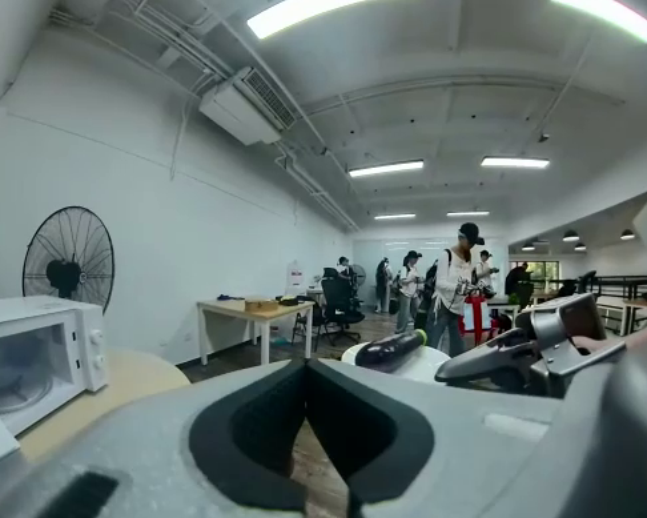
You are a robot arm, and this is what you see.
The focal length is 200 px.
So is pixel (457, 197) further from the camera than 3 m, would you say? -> Yes.
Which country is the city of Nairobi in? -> Kenya
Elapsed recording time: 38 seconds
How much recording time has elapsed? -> 38 seconds
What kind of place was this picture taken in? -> It is a large indoor room with white walls, tables and exposed pipes along the ceiling.
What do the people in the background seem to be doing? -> Several people are standing around the room, and some seem to be handling equipment in their hands.
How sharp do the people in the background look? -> Rather soft and slightly blurry
